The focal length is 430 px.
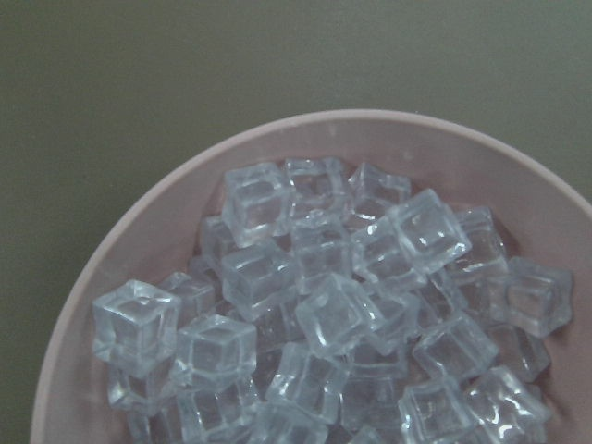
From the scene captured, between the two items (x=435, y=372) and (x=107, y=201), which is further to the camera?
(x=107, y=201)

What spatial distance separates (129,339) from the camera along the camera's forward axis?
157 millimetres

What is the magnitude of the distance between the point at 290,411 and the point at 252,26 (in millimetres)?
221

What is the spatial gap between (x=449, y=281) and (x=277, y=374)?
0.082 metres

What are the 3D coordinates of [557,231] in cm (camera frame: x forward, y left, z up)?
(16.6, -10.1, -0.3)

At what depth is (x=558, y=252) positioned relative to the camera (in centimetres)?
17.1

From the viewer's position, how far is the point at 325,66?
0.859ft

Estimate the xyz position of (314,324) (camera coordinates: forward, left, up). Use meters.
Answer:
(0.175, -0.008, -0.041)

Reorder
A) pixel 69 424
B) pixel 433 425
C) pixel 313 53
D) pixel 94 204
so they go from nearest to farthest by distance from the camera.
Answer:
pixel 69 424 < pixel 433 425 < pixel 94 204 < pixel 313 53

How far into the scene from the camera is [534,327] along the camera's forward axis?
0.570ft

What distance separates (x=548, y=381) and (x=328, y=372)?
9.7cm

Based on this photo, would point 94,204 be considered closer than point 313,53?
Yes

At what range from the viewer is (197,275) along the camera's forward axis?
18.7 centimetres

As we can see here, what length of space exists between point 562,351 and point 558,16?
21.7cm

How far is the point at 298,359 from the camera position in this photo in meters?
0.178

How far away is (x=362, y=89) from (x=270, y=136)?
12.2 centimetres

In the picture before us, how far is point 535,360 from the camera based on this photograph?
7.20 inches

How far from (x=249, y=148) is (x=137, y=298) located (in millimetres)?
70

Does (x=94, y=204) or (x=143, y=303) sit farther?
(x=94, y=204)

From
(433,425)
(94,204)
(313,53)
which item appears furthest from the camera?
(313,53)

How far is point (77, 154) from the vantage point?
24.5cm

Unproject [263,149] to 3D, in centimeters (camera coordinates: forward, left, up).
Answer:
(16.4, 1.3, 2.9)

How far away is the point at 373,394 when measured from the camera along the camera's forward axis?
0.179 meters
